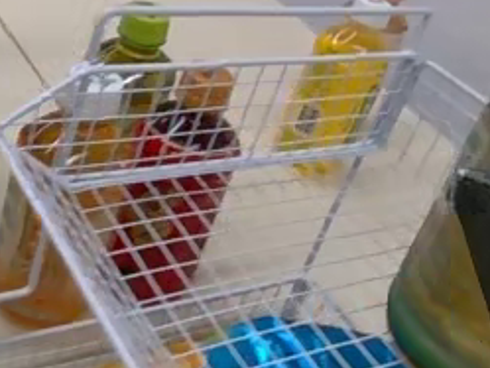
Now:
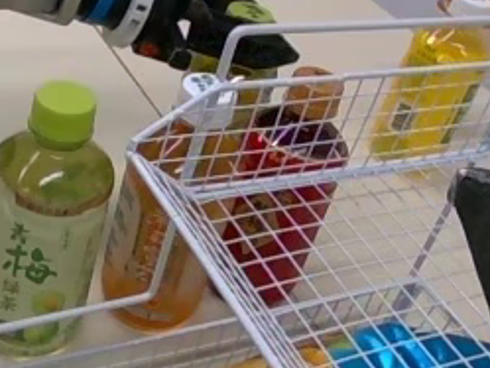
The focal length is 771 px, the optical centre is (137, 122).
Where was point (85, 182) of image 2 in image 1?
out of view
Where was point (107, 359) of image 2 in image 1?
out of view
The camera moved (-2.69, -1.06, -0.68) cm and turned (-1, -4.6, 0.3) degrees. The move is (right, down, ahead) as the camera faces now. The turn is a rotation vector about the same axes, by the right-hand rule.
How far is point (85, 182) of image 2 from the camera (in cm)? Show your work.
In image 1: out of view, so can't triangulate
Depth by eye ≈ 35.8 cm
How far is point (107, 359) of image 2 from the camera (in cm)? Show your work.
In image 1: out of view, so can't triangulate
Depth by eye ≈ 42.5 cm
